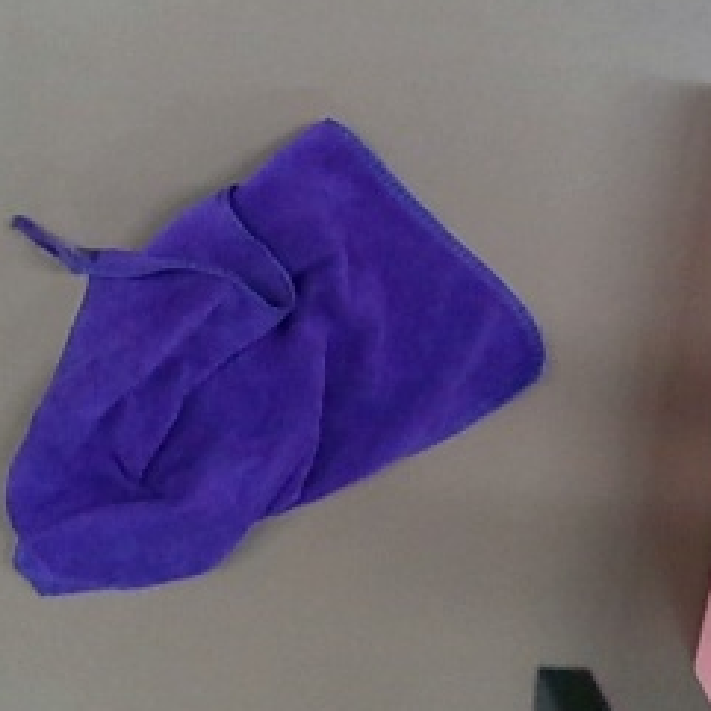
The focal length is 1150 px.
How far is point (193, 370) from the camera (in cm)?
53.3
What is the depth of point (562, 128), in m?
0.525
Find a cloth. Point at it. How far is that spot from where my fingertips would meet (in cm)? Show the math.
Where the fingertips would meet: at (209, 688), depth ≈ 16.4 cm
Cloth: at (299, 334), depth ≈ 52.7 cm
Ahead = object depth - fingertip depth = 52.7 - 16.4 = 36.3 cm
Right of the fingertips ≈ 1.8 cm
Down from the fingertips ≈ -3.1 cm
Total distance = √(ahead² + right² + down²) = √(36.3² + 1.8² + (-3.1)²) = 36.5 cm
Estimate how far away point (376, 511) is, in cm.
55.8
